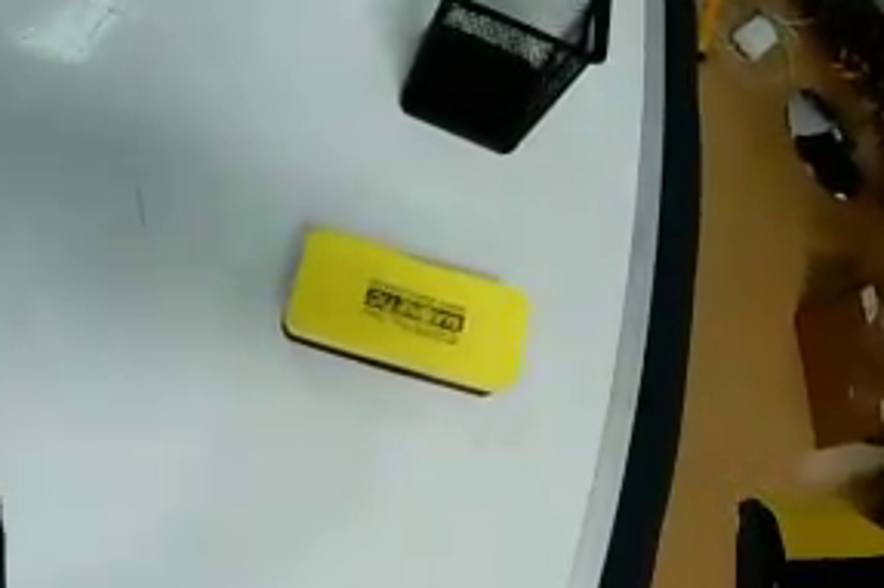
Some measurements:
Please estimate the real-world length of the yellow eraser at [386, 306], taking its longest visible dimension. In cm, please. ~10.6 cm
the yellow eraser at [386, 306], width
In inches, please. ~1.9 in
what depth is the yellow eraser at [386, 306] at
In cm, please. ~28.4 cm
